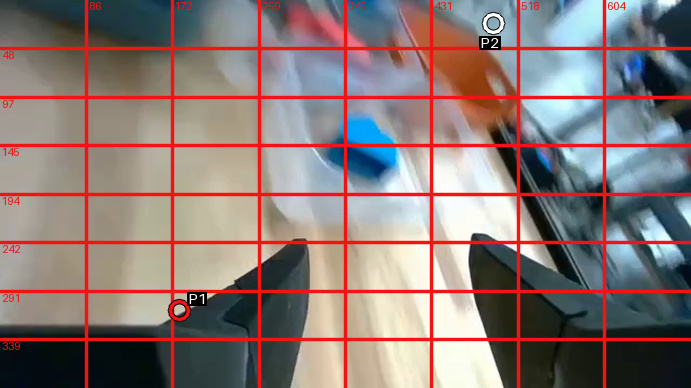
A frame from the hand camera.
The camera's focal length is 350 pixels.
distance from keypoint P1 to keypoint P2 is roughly 485.5 centimetres
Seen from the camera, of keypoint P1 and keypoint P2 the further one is keypoint P2.
